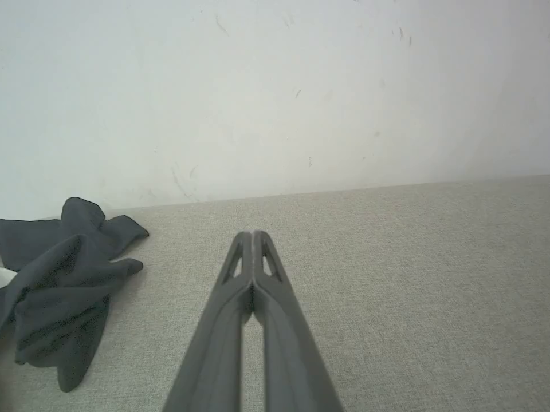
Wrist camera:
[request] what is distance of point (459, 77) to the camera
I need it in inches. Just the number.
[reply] 19.2
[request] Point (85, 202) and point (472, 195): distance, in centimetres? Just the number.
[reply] 54.3
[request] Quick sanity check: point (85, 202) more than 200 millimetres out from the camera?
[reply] yes
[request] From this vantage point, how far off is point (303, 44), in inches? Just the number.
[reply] 17.1
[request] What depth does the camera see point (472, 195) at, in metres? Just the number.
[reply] 0.420
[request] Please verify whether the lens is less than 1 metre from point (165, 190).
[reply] yes
